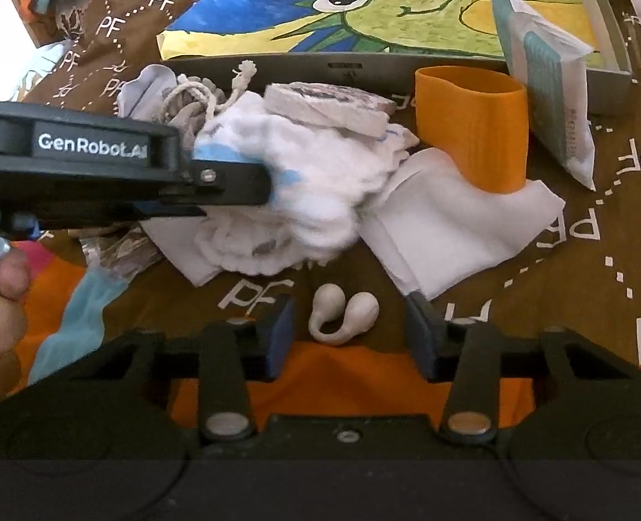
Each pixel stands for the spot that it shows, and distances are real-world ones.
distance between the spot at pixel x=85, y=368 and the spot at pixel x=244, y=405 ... 35 millimetres.
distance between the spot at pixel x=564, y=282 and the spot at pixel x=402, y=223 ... 75 millimetres.
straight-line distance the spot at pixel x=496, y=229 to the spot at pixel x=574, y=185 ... 56 millimetres.
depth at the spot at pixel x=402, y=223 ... 174 millimetres.
